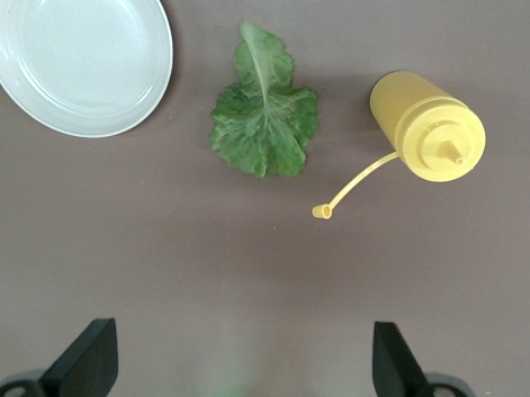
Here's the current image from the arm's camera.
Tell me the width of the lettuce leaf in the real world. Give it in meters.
0.111 m
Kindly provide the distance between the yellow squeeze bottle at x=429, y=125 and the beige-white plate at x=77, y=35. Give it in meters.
0.370 m
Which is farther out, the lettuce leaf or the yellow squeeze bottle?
the lettuce leaf
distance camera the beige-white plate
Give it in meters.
0.459 m
